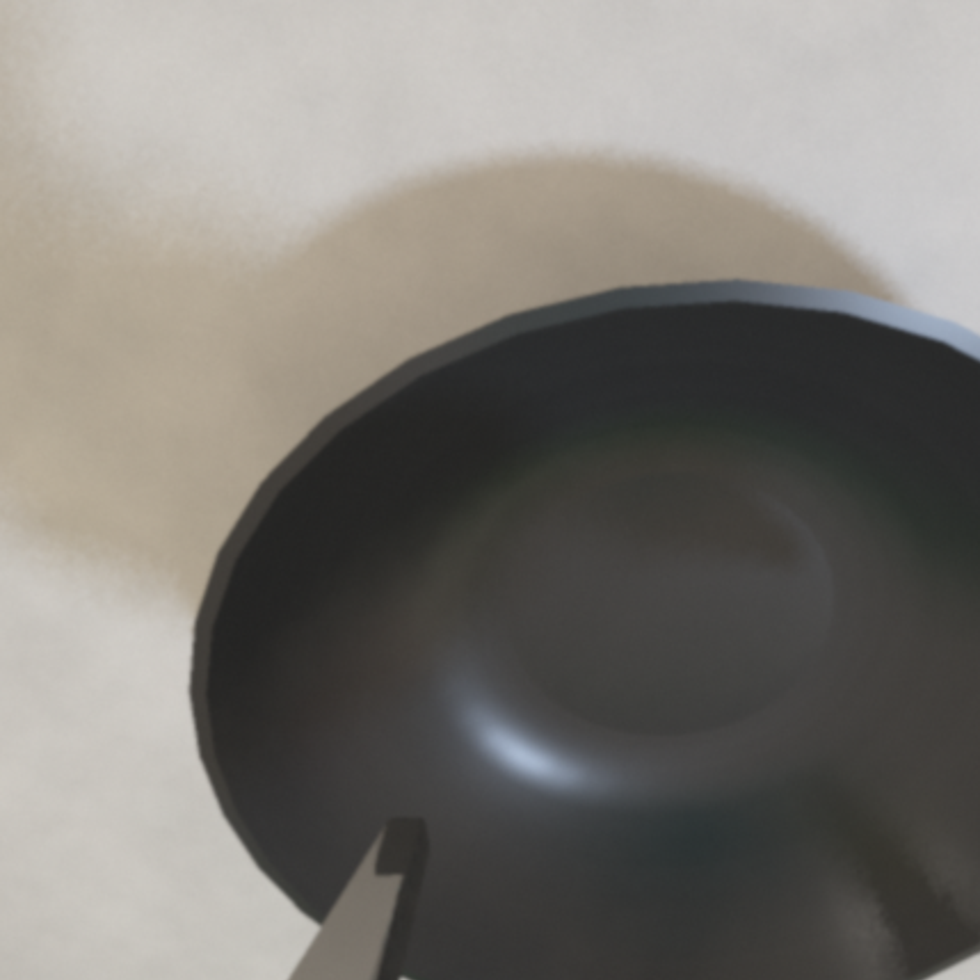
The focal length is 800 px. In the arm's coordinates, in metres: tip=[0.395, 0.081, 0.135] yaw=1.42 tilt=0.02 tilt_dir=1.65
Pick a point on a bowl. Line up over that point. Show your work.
Bowl: pixel (695, 652)
Going straight down, the gripper lands at: (682, 604)
Gap right in the picture ~ 0.003 m
Gap up in the picture ~ -0.015 m
Picture right, in the arm's axes = (cos(yaw), sin(yaw)) = (cos(1.42), sin(1.42)) = (0.150, 0.989)
Picture up, in the arm's axes = (-sin(yaw), cos(yaw)) = (-0.989, 0.150)
Move = gap right * picture right + gap up * picture up = 0.003 * (0.150, 0.989) + (-0.015) * (-0.989, 0.150) = (0.015, 0.001) m
Target = tip + move = (0.395, 0.081) + (0.015, 0.001) = (0.410, 0.082) m
Length of the move = sqrt(0.015**2 + 0.001**2) = 0.015 m
Lined up already (within 0.02 m)? 0.015 < 0.02, so yes
